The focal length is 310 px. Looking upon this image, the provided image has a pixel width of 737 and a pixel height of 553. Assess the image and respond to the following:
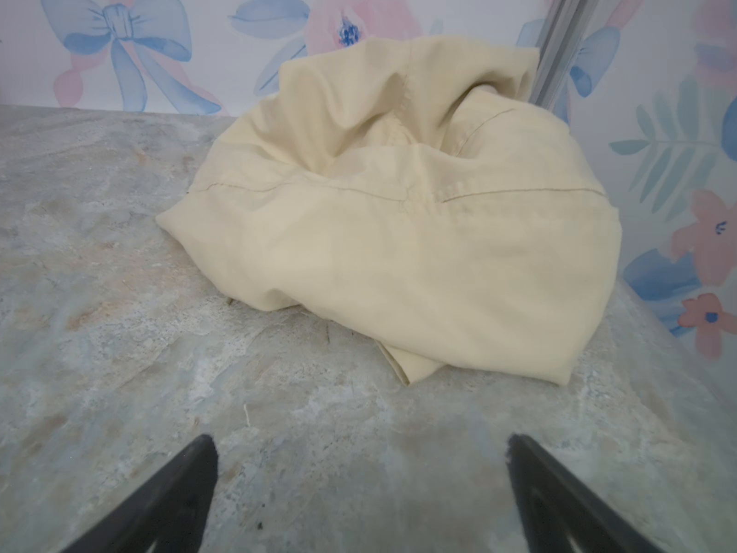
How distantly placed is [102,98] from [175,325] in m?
0.368

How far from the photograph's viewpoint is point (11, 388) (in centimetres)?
15.4

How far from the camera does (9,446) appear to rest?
0.138 meters

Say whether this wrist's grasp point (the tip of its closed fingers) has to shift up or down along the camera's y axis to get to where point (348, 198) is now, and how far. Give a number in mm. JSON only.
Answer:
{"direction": "up", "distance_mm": 93}

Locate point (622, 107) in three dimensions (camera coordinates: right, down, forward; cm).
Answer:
(26.4, -16.5, 32.2)

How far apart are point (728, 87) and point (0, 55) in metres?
0.700

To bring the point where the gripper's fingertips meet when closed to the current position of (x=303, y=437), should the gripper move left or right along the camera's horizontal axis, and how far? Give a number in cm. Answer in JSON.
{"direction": "left", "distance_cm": 3.0}

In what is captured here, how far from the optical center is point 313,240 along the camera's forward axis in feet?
0.572

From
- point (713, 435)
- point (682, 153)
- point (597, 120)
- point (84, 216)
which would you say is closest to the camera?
point (713, 435)

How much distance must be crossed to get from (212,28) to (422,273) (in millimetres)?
374

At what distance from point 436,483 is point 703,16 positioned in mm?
393

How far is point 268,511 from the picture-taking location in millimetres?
133

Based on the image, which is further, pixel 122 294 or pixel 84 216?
pixel 84 216

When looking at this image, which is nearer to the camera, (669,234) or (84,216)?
(84,216)

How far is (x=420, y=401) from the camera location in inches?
6.77

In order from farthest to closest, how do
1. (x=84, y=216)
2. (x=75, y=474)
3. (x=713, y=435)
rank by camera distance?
1. (x=84, y=216)
2. (x=713, y=435)
3. (x=75, y=474)

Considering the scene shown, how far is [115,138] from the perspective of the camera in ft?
1.048

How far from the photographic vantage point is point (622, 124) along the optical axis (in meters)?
0.323

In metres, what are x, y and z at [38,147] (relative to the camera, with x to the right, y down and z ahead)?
(-0.318, -0.117, 0.293)

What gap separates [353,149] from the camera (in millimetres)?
214

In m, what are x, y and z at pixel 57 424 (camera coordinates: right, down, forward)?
(-0.148, 0.066, 0.146)

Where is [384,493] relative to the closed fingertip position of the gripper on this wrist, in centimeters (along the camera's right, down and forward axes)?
(0.9, 4.3, 4.7)

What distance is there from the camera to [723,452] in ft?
0.562

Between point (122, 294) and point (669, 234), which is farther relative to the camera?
point (669, 234)

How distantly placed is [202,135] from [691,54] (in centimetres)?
46.4

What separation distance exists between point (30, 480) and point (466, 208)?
236mm

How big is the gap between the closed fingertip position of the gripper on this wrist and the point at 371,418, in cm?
7.2
